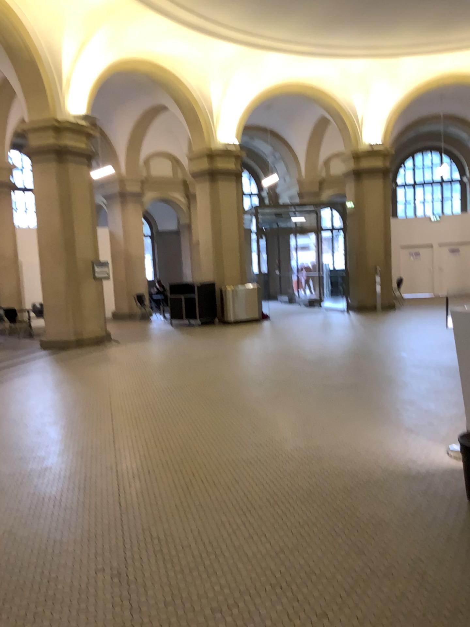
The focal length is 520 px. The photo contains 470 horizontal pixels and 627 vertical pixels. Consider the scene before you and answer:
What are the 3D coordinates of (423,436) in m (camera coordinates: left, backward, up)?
(-1.60, -4.46, -1.06)

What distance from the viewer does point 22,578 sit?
8.85 feet

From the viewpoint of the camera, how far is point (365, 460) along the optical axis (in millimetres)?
4004

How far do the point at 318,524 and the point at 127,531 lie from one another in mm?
1131

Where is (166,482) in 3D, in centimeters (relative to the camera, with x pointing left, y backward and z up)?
(50, -379, -124)

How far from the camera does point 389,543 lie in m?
2.82

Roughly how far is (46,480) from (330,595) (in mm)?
2403

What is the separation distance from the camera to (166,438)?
471 cm

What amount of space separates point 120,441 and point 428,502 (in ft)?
8.73

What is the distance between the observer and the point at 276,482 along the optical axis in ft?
12.1

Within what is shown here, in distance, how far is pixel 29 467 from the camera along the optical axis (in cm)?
420

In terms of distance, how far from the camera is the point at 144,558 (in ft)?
9.22

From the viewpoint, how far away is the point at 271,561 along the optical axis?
8.95ft

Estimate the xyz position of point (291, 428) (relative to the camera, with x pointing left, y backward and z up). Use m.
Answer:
(-0.51, -4.79, -1.07)

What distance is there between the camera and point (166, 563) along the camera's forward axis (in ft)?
9.04
